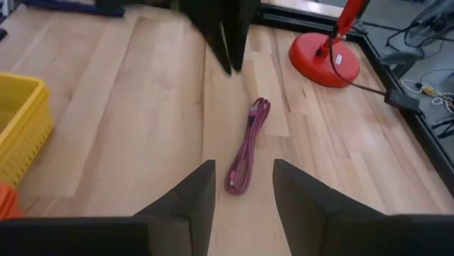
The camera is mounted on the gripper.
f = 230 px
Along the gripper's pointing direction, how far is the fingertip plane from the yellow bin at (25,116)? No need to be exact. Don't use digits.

one hundred fourteen millimetres

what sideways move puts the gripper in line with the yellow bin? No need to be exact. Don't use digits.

left: two hundred three millimetres

